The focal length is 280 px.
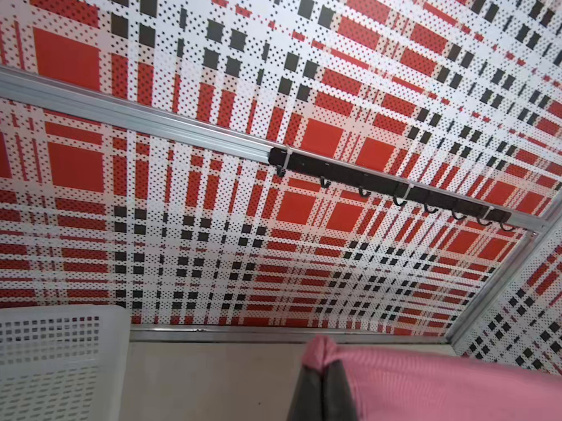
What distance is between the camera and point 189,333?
2.257ft

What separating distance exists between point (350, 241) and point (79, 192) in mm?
531

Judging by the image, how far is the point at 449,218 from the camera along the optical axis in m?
0.649

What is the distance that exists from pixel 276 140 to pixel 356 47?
0.625 feet

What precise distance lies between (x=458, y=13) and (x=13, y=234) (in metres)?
0.810

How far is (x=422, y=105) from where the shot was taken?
0.488 meters

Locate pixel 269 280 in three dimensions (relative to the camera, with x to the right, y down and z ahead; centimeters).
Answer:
(-2.2, 16.2, 70.0)

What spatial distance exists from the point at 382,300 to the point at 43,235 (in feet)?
2.568

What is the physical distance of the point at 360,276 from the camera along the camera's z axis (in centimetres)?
73.4

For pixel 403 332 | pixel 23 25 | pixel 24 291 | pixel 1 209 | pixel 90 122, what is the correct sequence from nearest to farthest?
pixel 23 25, pixel 90 122, pixel 1 209, pixel 24 291, pixel 403 332

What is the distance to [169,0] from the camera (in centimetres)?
39.3

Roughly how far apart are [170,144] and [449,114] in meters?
0.508

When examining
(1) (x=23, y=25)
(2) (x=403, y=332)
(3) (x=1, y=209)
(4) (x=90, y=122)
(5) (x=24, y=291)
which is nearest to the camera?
(1) (x=23, y=25)

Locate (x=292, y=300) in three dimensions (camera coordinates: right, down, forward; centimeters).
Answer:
(3.6, 22.8, 75.2)

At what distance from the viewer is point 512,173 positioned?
1.936ft

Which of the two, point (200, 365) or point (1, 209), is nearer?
point (1, 209)

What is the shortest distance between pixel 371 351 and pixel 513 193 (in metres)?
0.751

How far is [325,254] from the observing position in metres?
0.677

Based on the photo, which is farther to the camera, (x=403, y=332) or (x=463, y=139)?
(x=403, y=332)

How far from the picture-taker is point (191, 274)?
656 millimetres

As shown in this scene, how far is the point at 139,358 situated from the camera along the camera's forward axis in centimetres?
61.0

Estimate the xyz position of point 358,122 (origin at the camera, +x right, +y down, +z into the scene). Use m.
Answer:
(0.143, -0.149, 0.496)
